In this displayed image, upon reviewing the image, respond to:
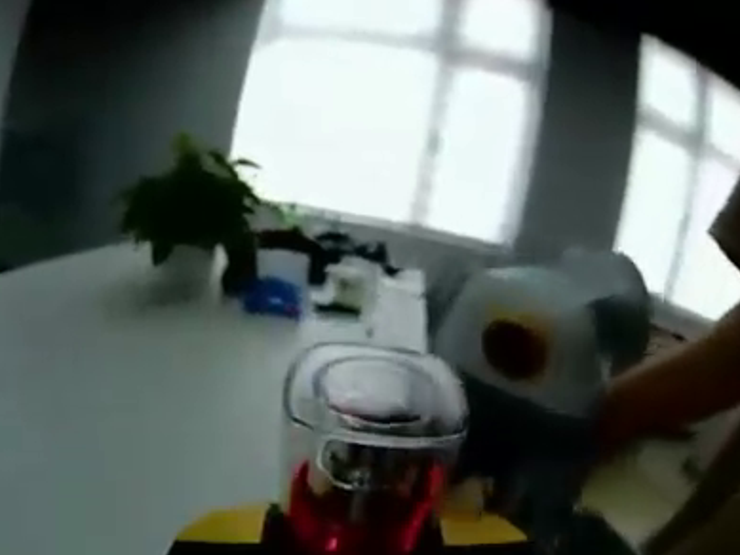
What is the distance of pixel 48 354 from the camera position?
48.8 centimetres

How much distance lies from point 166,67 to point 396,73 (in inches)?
56.85

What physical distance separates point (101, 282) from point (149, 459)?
28.02 inches

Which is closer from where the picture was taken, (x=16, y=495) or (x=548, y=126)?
(x=16, y=495)

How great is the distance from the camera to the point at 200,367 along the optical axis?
57.8 centimetres

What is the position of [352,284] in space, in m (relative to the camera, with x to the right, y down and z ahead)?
(-0.046, 0.018, 1.091)

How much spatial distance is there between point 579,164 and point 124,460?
242.2 centimetres

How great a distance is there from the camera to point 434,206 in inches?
88.40

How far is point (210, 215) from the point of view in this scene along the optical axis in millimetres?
864

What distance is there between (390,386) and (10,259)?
374.9 centimetres

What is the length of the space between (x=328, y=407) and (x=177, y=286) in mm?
902

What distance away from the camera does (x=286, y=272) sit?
0.91m

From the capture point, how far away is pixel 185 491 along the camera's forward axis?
324 mm

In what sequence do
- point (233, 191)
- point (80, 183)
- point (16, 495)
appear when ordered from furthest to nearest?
point (80, 183), point (233, 191), point (16, 495)

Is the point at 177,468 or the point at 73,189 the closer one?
the point at 177,468

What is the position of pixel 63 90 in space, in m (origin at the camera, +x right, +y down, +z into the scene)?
(-2.185, -1.507, 2.115)

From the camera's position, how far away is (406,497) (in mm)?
82

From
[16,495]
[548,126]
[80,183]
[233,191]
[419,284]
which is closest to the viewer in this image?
[16,495]

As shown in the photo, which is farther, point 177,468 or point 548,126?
point 548,126

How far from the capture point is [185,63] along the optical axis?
211.6cm

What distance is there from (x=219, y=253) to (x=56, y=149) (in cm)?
237.5

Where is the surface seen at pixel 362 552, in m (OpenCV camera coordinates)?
(-0.001, 0.065, 0.080)

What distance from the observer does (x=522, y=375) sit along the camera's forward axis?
0.15 meters
